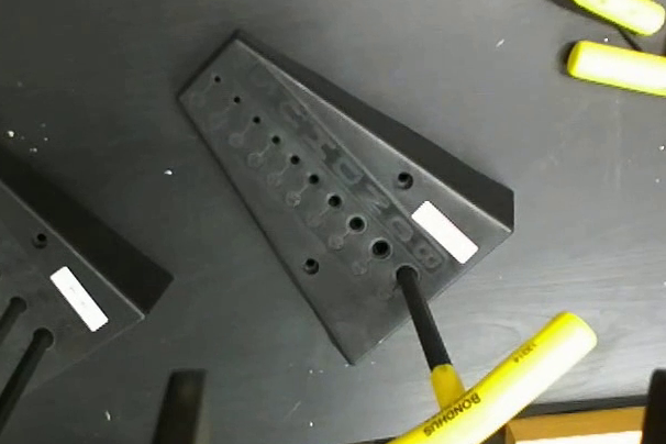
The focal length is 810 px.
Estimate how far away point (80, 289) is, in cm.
48.3
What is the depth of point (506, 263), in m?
0.533
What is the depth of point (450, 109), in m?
0.487
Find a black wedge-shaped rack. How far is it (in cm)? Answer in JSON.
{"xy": [321, 230], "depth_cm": 48.4}
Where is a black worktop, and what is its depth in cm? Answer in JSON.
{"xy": [112, 10], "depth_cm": 46.1}
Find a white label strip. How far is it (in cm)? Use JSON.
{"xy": [445, 232], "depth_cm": 47.4}
